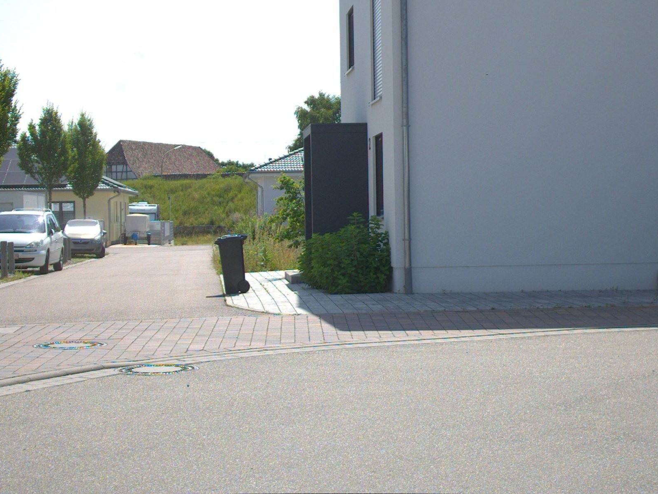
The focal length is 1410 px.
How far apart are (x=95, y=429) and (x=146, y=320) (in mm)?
8398

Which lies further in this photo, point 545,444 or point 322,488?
point 545,444

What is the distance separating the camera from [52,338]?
15966 mm

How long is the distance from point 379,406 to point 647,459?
8.76ft

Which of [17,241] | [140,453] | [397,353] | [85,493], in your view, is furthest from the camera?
[17,241]

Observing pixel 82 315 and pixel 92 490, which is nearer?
pixel 92 490

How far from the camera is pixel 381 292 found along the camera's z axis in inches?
858

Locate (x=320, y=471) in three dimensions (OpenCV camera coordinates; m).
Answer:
(-0.05, 1.32, 8.35)

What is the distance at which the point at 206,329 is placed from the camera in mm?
16836

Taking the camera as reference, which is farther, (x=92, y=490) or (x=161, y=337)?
(x=161, y=337)

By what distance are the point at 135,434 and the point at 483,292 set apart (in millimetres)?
12457

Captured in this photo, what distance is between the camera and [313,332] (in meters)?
16.3

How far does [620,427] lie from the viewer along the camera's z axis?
10026mm

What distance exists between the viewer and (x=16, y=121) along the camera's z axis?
34.7 meters

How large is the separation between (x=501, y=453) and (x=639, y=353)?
5.74 metres

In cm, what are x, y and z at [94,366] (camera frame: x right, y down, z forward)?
(-221, 112, 1331)

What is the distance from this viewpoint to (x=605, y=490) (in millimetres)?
7904

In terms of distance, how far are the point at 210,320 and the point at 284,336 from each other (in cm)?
222

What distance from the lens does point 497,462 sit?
343 inches

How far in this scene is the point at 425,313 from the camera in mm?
18341

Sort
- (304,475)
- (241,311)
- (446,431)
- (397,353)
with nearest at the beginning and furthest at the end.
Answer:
(304,475) < (446,431) < (397,353) < (241,311)

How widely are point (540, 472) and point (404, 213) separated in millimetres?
13434

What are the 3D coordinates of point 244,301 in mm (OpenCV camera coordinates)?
(-1266, 804, 21021)
